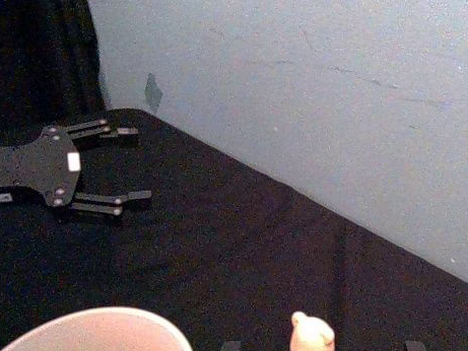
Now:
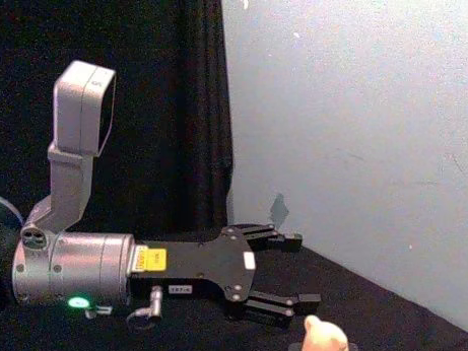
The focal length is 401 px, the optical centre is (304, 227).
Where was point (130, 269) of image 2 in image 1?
out of view
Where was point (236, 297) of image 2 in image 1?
[57, 202]
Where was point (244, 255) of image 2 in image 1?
[68, 156]
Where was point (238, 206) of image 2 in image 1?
[111, 86]
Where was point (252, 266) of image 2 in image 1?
[77, 167]
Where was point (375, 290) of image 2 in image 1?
[246, 173]
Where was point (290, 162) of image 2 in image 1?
[155, 37]
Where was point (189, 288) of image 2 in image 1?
[7, 196]
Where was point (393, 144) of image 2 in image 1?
[250, 18]
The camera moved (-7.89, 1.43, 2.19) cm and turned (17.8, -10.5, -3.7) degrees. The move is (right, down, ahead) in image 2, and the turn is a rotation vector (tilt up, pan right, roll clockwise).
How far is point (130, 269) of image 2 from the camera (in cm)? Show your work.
Same point in image 1: out of view, so can't triangulate
Depth ≈ 30.3 cm
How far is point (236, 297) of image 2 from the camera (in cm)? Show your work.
Same point in image 1: (57, 202)
Lens distortion: small
Without the rotation = (57, 202) rotated by (-17.8, 10.5, 3.7) degrees = (143, 313)
Parallax in x = 143 - 236 = -93 px
Pixels from centre = 143 - 304 = -161 px
Depth = (focal length * move right - pixels from centre * move ahead) / parallax = (401 * (-7.89) - (-161) * 2.19) / (-93) = (-3163.89 - (-352.59)) / (-93) = -2811.3 / (-93) = 30.2 cm
